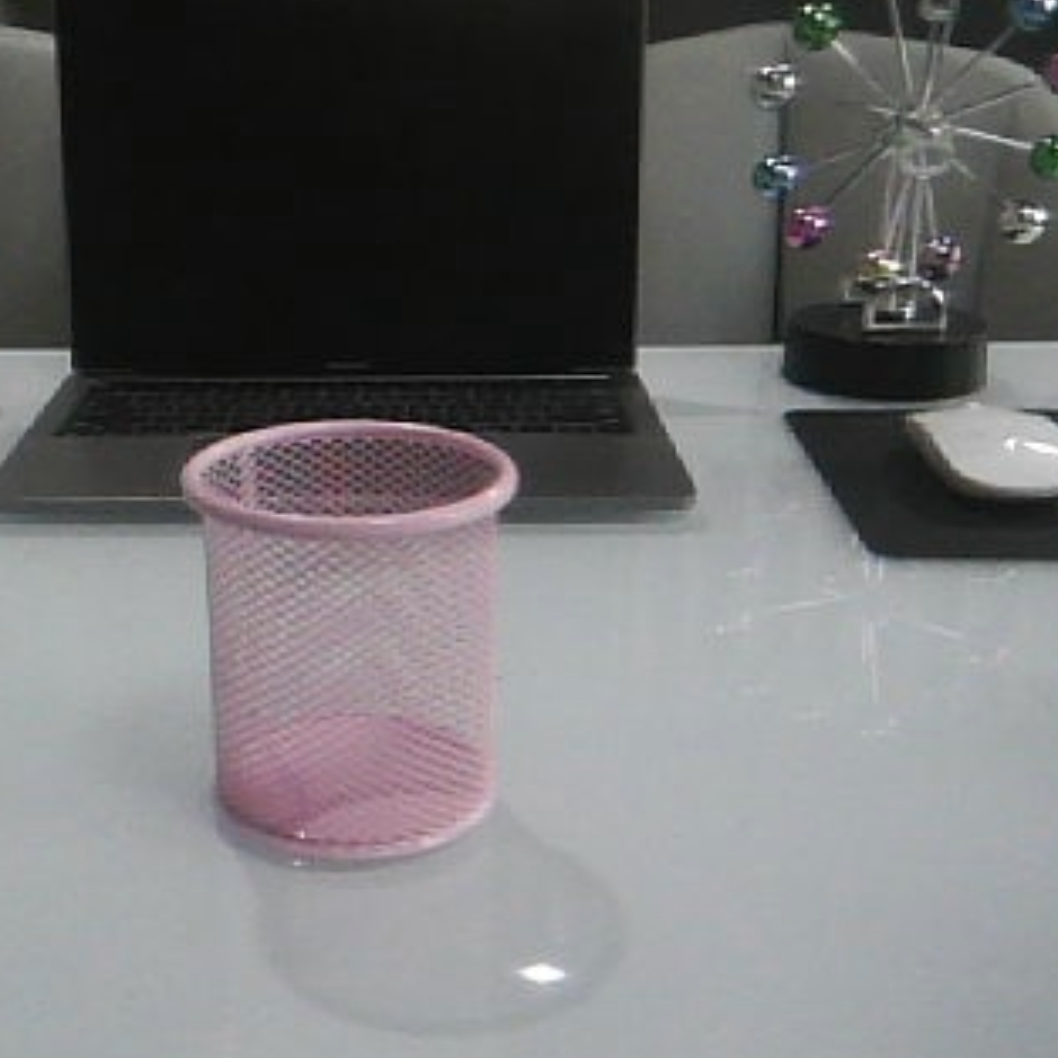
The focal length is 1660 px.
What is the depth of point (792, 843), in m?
0.463
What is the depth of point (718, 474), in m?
0.766
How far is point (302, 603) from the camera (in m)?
0.421
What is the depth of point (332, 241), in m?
0.872
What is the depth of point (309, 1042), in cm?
38.5
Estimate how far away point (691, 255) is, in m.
1.123
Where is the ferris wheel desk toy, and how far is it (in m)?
(883, 329), 0.875 m
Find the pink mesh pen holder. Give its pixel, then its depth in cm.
(353, 556), 41.3 cm
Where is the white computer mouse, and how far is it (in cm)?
(975, 447), 70.6 cm
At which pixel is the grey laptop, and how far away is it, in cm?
(370, 187), 86.4 cm
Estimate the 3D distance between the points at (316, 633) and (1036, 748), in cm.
23.9
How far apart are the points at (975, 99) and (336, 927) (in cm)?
90.9
